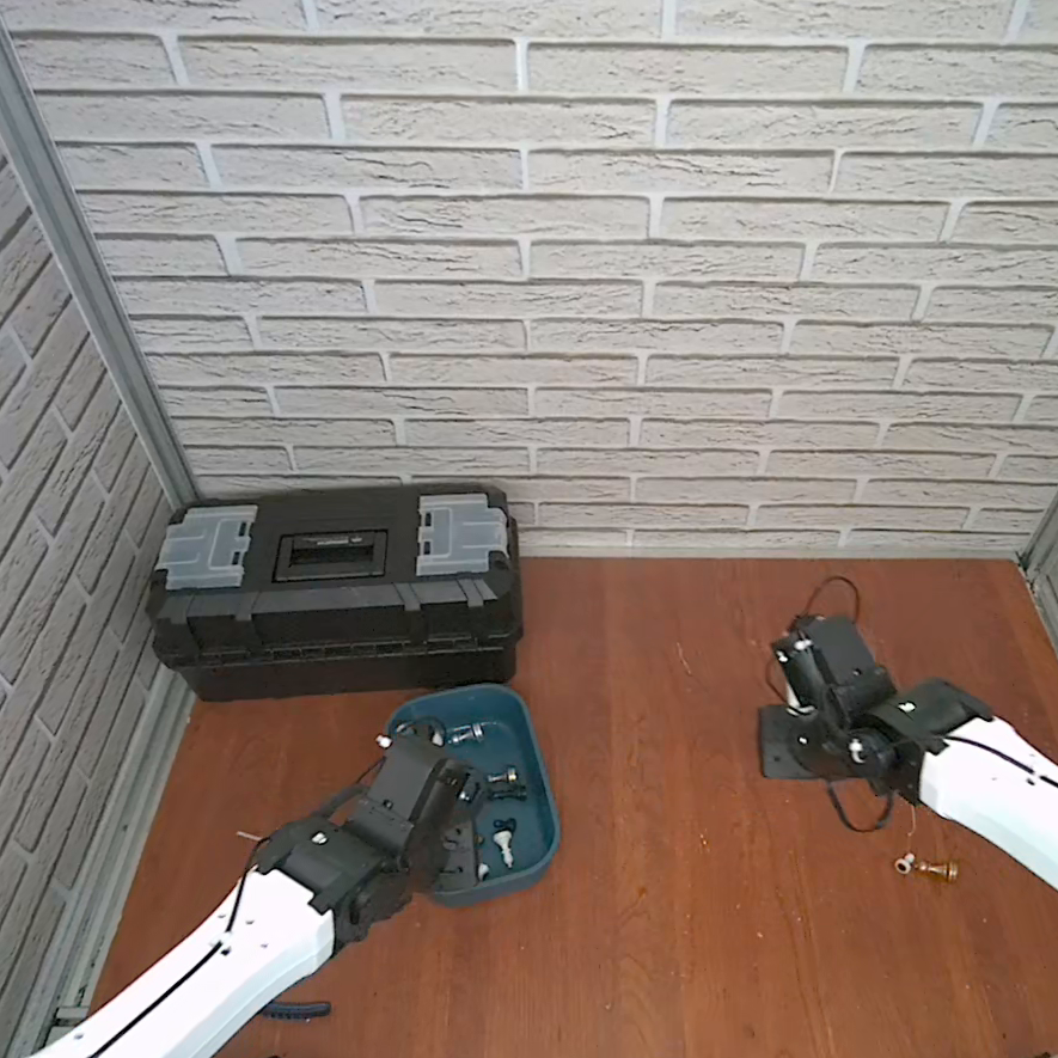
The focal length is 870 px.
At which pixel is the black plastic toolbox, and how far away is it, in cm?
(322, 589), 94.8 cm
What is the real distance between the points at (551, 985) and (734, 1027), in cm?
18.1
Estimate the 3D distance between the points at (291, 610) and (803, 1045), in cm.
68.9
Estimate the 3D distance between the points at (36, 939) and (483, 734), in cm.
50.1
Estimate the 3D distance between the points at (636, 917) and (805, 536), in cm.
62.2
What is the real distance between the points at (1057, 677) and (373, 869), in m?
0.932
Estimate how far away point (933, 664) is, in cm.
111.6
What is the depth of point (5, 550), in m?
0.821
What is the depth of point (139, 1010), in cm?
46.3
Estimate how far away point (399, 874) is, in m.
0.601
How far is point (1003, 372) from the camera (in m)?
1.045
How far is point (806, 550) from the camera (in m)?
1.267
